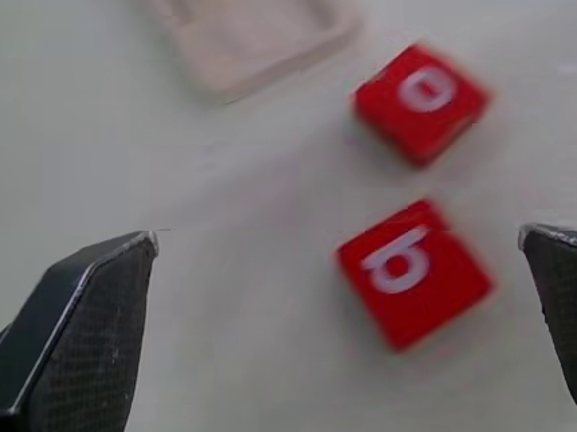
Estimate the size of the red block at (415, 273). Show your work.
Real span: about 3.0 cm
Opposite edges: (383, 222), (446, 322)
Span in pixels = sqrt((446 - 383)^2 + (322 - 222)^2) = 118 px
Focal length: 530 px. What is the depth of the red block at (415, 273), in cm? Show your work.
Distance = focal length * real span / span in pixels = 530 * 3.0 / 118 = 13.5 cm
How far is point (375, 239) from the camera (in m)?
0.14
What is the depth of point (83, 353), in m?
0.07
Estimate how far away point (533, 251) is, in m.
0.10
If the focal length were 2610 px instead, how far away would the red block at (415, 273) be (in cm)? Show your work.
Distance = focal length * real span / span in pixels = 2610 * 3.0 / 118 = 66.4 cm
